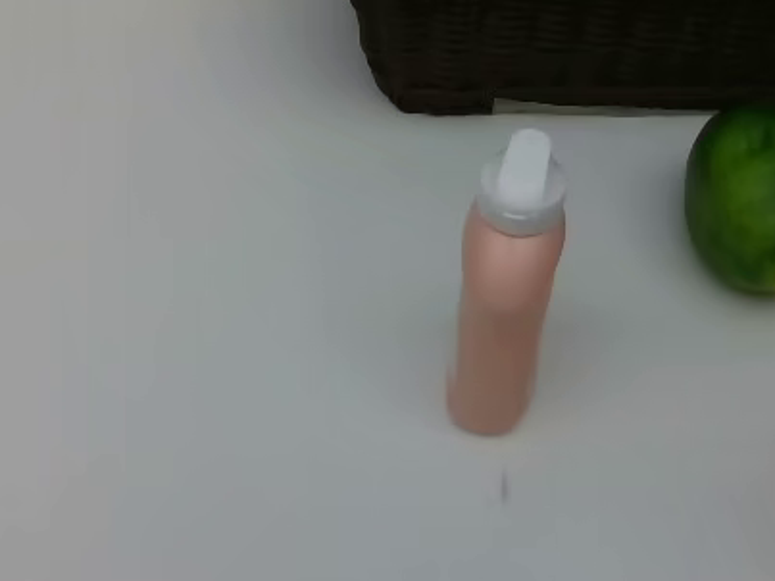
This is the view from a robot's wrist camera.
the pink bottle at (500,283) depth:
14 inches
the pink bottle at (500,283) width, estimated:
1 inch
